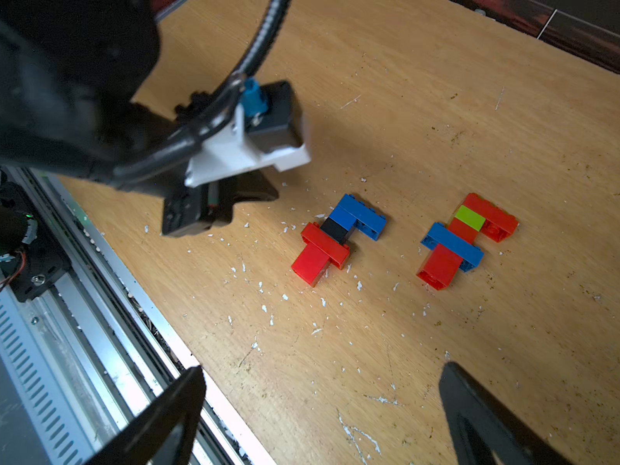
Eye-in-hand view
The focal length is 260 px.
distance camera the spot at pixel column 581, row 266
(Unit: centimetres)
=> 30.8 centimeters
For this image, is the spot at pixel column 573, row 248 less than 58 centimeters away from the camera? Answer yes or no.
=> yes
The spot at pixel column 17, row 80 and the spot at pixel column 398, row 420: how much farther off is the second one? (Unit: centimetres)
=> 17.2 centimeters
Check: the spot at pixel column 151, row 112 nearer than 10 centimeters to camera? Answer yes or no.
=> no
What's the spatial distance between the spot at pixel column 17, row 80 and the spot at pixel column 174, row 294? (Unit: centimetres)
=> 28.7 centimeters
From where this photo was taken, how far away is the spot at pixel column 174, row 294? (Unit: centimetres)
=> 35.4 centimeters
How far is the spot at pixel column 468, row 72 to the spot at pixel column 581, row 266? (Unit: centimetres)
=> 31.1 centimeters
depth of the spot at pixel column 468, row 72
(Unit: centimetres)
=> 41.8 centimeters
